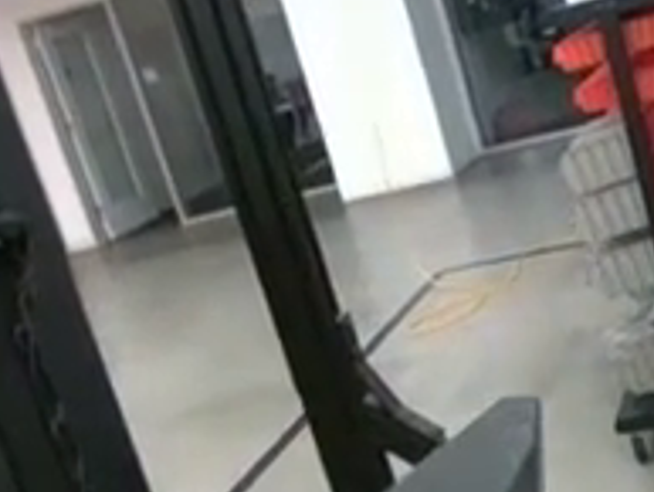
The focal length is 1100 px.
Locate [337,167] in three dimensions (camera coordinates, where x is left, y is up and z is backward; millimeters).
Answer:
(-82, 421, -6065)

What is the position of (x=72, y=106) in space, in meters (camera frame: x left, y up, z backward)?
(1.222, 0.694, -5.855)

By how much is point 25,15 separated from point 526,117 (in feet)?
8.318

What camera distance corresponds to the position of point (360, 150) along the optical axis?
6000mm

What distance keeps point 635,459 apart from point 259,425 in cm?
162.2

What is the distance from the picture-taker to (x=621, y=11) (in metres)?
2.593

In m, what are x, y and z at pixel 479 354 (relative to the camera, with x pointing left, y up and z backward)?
(-0.562, -0.394, -3.966)

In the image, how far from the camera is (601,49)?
2.696m

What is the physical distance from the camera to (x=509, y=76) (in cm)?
571.6

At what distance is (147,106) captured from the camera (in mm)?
5845

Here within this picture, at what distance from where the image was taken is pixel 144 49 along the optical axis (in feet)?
18.950

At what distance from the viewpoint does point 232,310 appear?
213.06 inches

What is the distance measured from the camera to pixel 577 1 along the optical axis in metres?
2.752

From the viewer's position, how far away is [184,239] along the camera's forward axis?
6.248m
